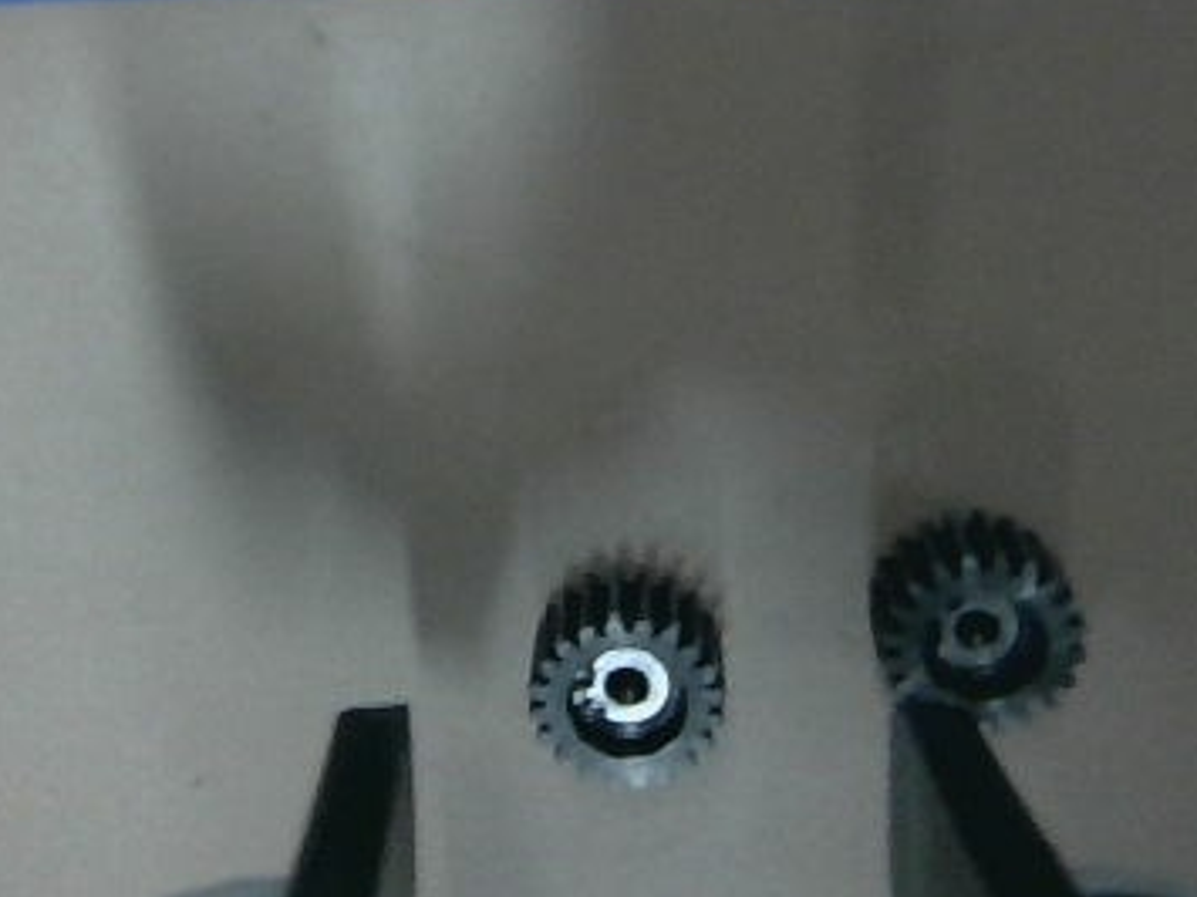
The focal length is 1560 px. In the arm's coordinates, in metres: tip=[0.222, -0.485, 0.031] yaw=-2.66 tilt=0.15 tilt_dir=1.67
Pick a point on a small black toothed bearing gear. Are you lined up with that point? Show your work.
Small black toothed bearing gear: at (628, 645)
Going straight down, the gripper lands at: (645, 668)
Error right in the picture ≈ -0.002 m
Error up in the picture ≈ 0.003 m
Picture right, in the arm's axes = (cos(yaw), sin(yaw)) = (cos(-2.66), sin(-2.66)) = (-0.886, -0.463)
Picture up, in the arm's axes = (-sin(yaw), cos(yaw)) = (0.463, -0.886)
Move = error right × picture right + error up × picture up = -0.002 × (-0.886, -0.463) + 0.003 × (0.463, -0.886) = (0.003, -0.002) m
New position = tip + move = (0.222, -0.485) + (0.003, -0.002) = (0.225, -0.487) m
Distance to move = √(0.003² + (-0.002)²) = 0.004 m
Lined up (within 0.02 m)? 0.004 < 0.02, so yes
